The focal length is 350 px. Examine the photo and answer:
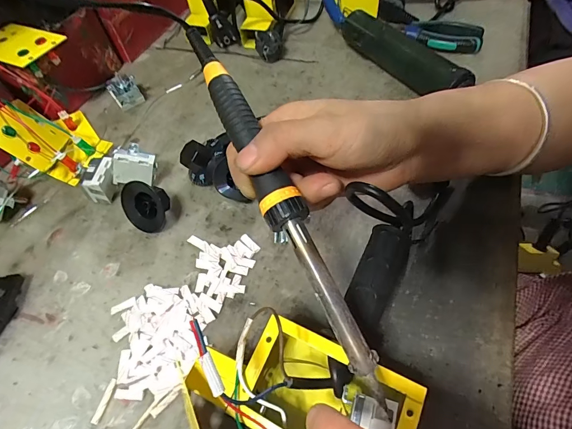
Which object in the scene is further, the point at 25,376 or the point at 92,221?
the point at 92,221

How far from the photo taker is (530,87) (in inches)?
9.59

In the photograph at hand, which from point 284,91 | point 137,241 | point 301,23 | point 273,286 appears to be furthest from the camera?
point 301,23

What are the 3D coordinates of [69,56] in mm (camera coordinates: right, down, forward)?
(-258, -188, 415)

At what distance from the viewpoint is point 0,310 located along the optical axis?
0.29 meters

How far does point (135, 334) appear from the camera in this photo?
0.878 ft

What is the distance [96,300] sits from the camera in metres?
0.29

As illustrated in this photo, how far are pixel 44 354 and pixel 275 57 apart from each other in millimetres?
402

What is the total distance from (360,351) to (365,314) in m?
0.05

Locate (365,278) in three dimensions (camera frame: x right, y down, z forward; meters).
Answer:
(0.053, 0.042, 0.231)

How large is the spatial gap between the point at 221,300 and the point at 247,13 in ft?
1.28

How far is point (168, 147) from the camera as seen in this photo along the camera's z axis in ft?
1.28

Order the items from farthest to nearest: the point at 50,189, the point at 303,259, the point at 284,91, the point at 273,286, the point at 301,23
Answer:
the point at 301,23, the point at 284,91, the point at 50,189, the point at 273,286, the point at 303,259

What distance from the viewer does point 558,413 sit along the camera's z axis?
28.2 cm

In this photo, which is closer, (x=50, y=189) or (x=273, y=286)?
(x=273, y=286)

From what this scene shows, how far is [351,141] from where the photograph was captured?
0.19m

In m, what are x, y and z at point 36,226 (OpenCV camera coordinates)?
(-0.244, 0.012, 0.341)

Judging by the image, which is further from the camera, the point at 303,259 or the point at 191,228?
the point at 191,228

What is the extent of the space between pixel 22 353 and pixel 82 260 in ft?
0.27

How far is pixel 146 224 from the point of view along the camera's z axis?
1.061 feet

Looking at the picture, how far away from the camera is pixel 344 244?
299mm

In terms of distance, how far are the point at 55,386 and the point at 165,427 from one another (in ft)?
0.30

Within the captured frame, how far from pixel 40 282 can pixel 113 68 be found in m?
0.31
